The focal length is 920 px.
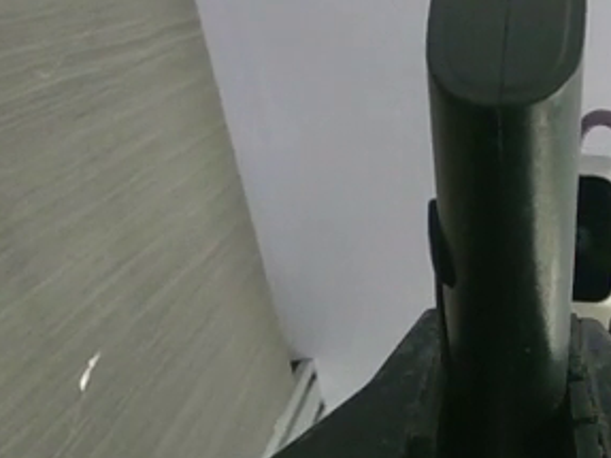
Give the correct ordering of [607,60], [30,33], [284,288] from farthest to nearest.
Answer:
[284,288] → [607,60] → [30,33]

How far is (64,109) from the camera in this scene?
502 millimetres

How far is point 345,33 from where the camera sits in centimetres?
71.7

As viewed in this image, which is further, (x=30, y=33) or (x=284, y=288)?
(x=284, y=288)

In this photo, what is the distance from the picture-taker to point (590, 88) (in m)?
0.69

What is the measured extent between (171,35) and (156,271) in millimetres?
172

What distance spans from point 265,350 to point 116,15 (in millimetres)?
279

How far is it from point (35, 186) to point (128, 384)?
119mm

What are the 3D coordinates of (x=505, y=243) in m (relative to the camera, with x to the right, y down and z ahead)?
(0.018, 0.001, 0.080)

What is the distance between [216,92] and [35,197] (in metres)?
0.27

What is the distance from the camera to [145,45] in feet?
2.01

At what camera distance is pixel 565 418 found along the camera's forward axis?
0.10m

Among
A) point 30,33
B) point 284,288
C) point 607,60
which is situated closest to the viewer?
point 30,33

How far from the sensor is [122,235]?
53.9 centimetres

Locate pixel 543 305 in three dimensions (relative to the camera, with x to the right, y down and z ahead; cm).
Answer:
(2.3, 0.7, 8.6)

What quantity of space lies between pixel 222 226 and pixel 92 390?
22.0 centimetres

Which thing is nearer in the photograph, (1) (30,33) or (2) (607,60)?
(1) (30,33)

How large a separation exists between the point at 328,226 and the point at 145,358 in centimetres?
25.8

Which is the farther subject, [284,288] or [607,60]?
[284,288]

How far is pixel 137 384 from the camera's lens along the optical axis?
1.733ft

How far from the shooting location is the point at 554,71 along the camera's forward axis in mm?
75

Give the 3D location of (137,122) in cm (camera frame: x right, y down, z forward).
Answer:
(-9.5, -6.3, 58.1)

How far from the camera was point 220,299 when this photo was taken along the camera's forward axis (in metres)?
0.66
